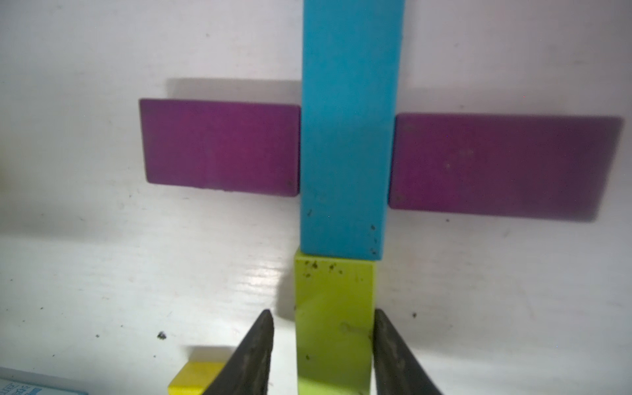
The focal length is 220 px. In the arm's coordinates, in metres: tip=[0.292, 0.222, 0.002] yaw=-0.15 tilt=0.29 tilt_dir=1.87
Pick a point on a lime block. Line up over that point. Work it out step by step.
Lime block: at (333, 308)
Spot straight below the gripper: (318, 322)
Error right in the picture: about 0.007 m
Error up in the picture: about 0.019 m
Picture right, in the arm's axes = (cos(yaw), sin(yaw)) = (cos(-0.15), sin(-0.15)) = (0.989, -0.149)
Picture up, in the arm's axes = (-sin(yaw), cos(yaw)) = (0.149, 0.989)
Move = error right * picture right + error up * picture up = 0.007 * (0.989, -0.149) + 0.019 * (0.149, 0.989) = (0.010, 0.018) m
New position = tip + move = (0.292, 0.222) + (0.010, 0.018) = (0.302, 0.240) m
Distance to move = sqrt(0.010^2 + 0.018^2) = 0.021 m
Lined up already (within 0.02 m)? 0.021 >= 0.02, so no
